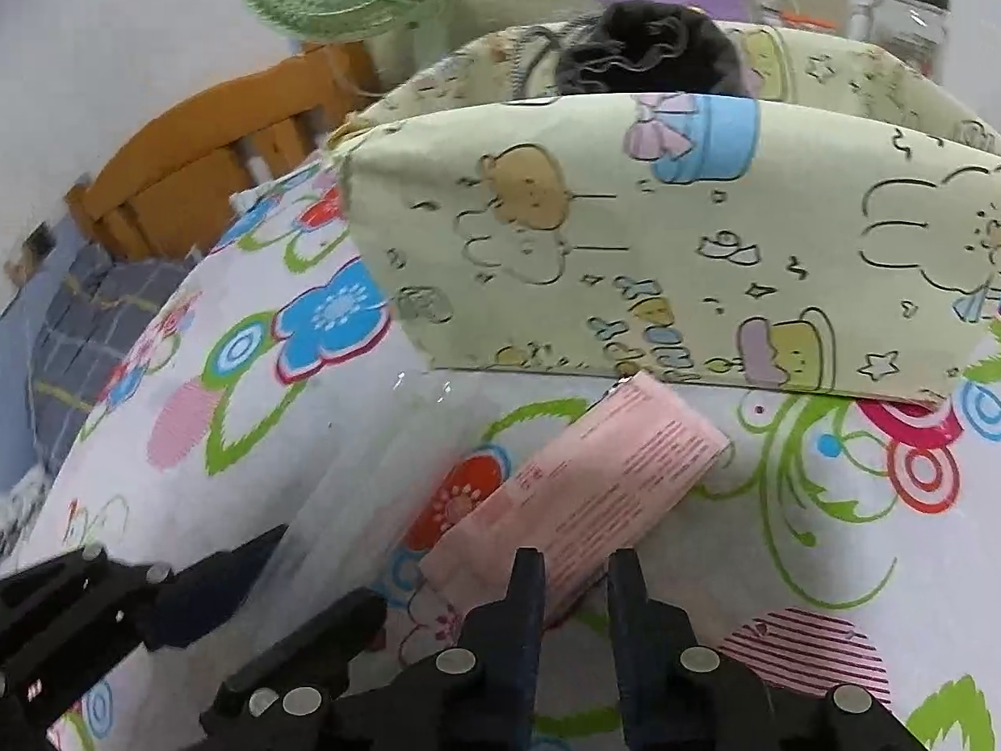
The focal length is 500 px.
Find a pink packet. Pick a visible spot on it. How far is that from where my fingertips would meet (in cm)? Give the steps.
Where the fingertips would meet: pixel (577, 576), depth: about 12.9 cm
Pink packet: pixel (588, 497), depth: about 14.3 cm
Forward = object depth - fingertip depth = 14.3 - 12.9 = 1.4 cm
Right of the fingertips: about 0.3 cm
Down from the fingertips: about -2.0 cm
Distance = sqrt(forward^2 + right^2 + down^2) = sqrt(1.4^2 + 0.3^2 + (-2.0)^2) = 2.5 cm
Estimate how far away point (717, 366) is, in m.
0.150
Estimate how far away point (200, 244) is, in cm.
71.5
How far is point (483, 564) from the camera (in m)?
0.137
